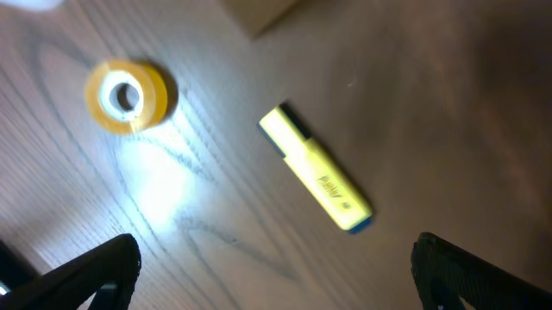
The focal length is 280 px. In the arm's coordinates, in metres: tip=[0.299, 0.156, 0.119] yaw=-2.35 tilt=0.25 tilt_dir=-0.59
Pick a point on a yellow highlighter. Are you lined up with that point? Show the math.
Yellow highlighter: pixel (307, 159)
Going straight down, the gripper lands at: (282, 167)
Error right in the image ≈ 0.018 m
Error up in the image ≈ 0.010 m
Image right, in the arm's axes = (cos(yaw), sin(yaw)) = (cos(-2.35), sin(-2.35)) = (-0.703, -0.711)
Image up, in the arm's axes = (-sin(yaw), cos(yaw)) = (0.711, -0.703)
Move = error right · image right + error up · image up = 0.018 · (-0.703, -0.711) + 0.010 · (0.711, -0.703) = (-0.006, -0.020) m
Target = tip + move = (0.299, 0.156) + (-0.006, -0.020) = (0.293, 0.136) m
Length of the move = √((-0.006)² + (-0.020)²) = 0.021 m
Lined up (within 0.02 m)? 0.021 ≥ 0.02, so no
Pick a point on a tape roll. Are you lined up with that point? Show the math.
Tape roll: pixel (125, 120)
Going straight down, the gripper lands at: (282, 167)
Error right in the image ≈ -0.118 m
Error up in the image ≈ 0.038 m
Image right, in the arm's axes = (cos(yaw), sin(yaw)) = (cos(-2.35), sin(-2.35)) = (-0.703, -0.711)
Image up, in the arm's axes = (-sin(yaw), cos(yaw)) = (0.711, -0.703)
Move = error right · image right + error up · image up = -0.118 · (-0.703, -0.711) + 0.038 · (0.711, -0.703) = (0.110, 0.057) m
Target = tip + move = (0.299, 0.156) + (0.110, 0.057) = (0.409, 0.213) m
Length of the move = √(0.110² + 0.057²) = 0.124 m
Lined up (within 0.02 m)? 0.124 ≥ 0.02, so no
